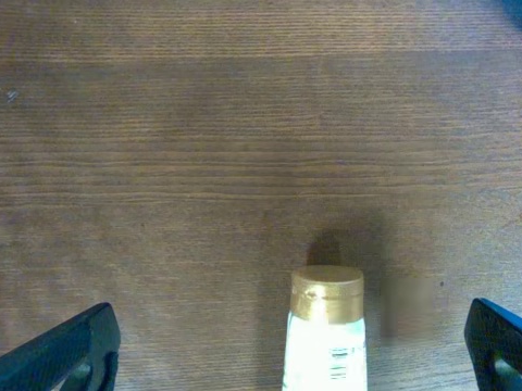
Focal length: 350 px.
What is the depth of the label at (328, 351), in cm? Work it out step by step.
True size ≈ 4.9 cm
Endpoints: (286, 351), (364, 351)
Apparent size = 364 − 286 = 78 px
Depth = focal length × true size ÷ apparent size = 350 × 4.9 ÷ 78 = 22.0 cm
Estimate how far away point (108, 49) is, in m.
0.26
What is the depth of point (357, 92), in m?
0.26
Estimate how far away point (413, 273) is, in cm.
26.0
